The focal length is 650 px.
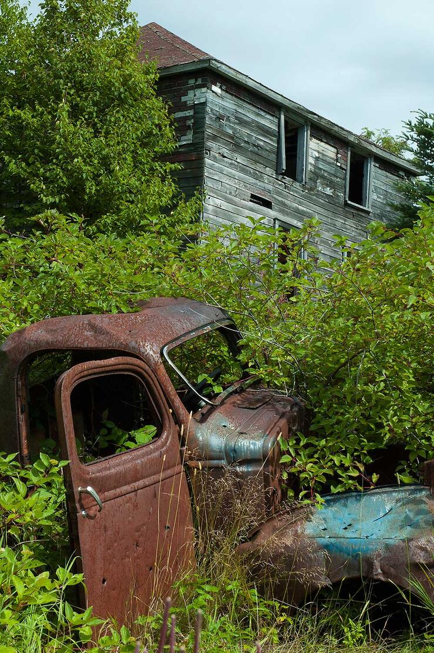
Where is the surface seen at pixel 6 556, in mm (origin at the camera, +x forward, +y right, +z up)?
(2965, -961, -1050)

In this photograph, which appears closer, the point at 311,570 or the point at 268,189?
the point at 311,570

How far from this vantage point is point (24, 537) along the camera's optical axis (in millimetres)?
3340

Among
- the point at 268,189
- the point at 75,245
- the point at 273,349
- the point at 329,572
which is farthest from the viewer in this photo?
the point at 268,189

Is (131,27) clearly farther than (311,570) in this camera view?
Yes

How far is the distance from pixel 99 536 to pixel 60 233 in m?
3.34

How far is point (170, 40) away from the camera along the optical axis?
1720 cm

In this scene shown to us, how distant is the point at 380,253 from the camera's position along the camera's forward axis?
4824 millimetres

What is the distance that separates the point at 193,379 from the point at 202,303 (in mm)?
855

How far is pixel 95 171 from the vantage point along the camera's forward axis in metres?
12.2

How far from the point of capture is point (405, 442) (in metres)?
4.38

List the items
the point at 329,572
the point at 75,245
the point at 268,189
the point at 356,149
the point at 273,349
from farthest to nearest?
the point at 356,149 → the point at 268,189 → the point at 75,245 → the point at 273,349 → the point at 329,572

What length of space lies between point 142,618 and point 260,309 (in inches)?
112

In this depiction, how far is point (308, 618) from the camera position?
3.44 m

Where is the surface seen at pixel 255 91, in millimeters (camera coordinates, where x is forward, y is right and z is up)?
(15523, 919, 5625)

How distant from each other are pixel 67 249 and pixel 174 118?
9.95 m

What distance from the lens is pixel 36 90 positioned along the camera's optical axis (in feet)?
42.7

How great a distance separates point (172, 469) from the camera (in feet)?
11.8

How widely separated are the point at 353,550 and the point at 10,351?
2.16m

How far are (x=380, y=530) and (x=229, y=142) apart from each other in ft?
42.1

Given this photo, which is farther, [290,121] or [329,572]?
[290,121]

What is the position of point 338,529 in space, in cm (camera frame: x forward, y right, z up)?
(349, 65, -109)

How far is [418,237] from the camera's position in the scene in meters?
4.40
